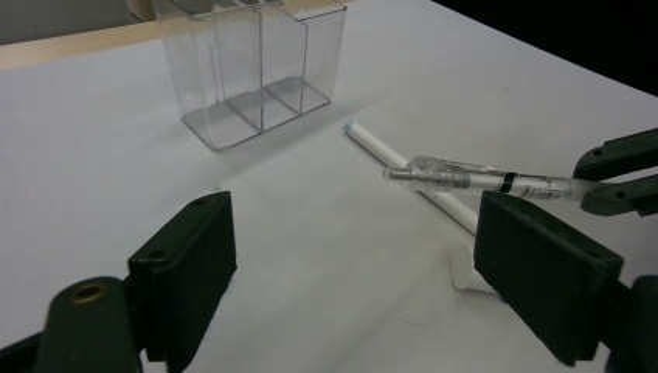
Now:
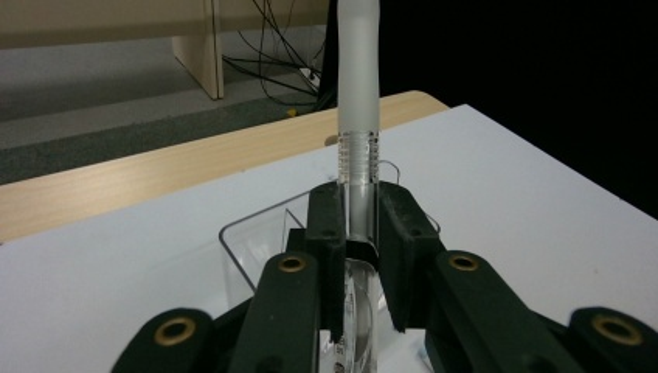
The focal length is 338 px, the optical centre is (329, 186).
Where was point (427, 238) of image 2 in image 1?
on the gripper
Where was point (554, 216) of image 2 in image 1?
[477, 59]
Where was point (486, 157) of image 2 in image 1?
[420, 23]
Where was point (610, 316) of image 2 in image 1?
on the gripper
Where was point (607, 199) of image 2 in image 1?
[527, 49]
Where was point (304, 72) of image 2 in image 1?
hidden
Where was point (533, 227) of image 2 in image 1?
[456, 65]
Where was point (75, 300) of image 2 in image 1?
[42, 108]
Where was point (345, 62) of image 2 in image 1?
out of view
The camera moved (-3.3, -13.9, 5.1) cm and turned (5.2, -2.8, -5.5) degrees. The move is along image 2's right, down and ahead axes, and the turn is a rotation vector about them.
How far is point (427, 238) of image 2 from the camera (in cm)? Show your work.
Same point in image 1: it moves with the camera, so can't triangulate
Depth by eye ≈ 7.6 cm
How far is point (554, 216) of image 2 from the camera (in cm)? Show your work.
Same point in image 1: (477, 59)
Lens distortion: small
Corrected for the turn = (477, 59) rotated by (-5.2, 2.8, 5.5) degrees = (503, 106)
Disparity in y = 106 - 216 = -110 px
Pixels from centre = 106 - 186 = -80 px
Depth = (focal length * move down - pixels from centre * move ahead) / disparity = (338 * (-13.9) - (-80) * 5.1) / (-110) = (-4698.2 - (-408)) / (-110) = -4290.2 / (-110) = 39.0 cm
